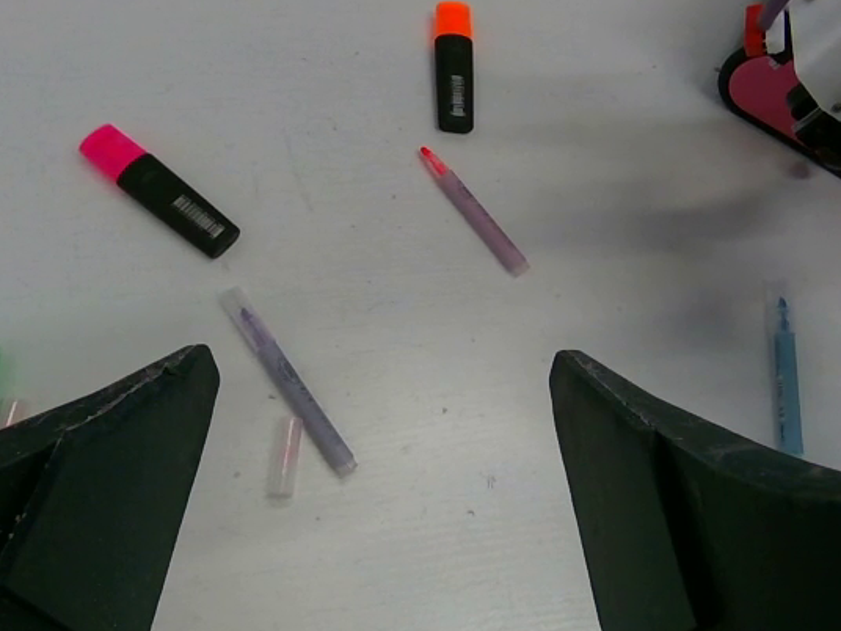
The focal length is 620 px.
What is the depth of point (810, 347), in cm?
39.6
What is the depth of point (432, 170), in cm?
40.2
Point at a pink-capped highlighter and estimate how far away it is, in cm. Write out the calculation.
Pixel: (112, 153)
Endpoints: (90, 134), (228, 246)
Apparent size = √((228 - 90)² + (246 - 134)²) = 178 px
True size ≈ 10.7 cm
Distance from the camera = focal length × true size / apparent size = 620 × 10.7 / 178 = 37.3 cm
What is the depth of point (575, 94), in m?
0.448
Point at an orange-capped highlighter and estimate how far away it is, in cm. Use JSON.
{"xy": [454, 35], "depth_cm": 43.0}
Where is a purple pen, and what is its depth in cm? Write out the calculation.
Pixel: (474, 215)
Endpoints: (421, 148), (522, 272)
Apparent size = √((522 - 421)² + (272 - 148)²) = 160 px
True size ≈ 10.4 cm
Distance from the camera = focal length × true size / apparent size = 620 × 10.4 / 160 = 40.3 cm
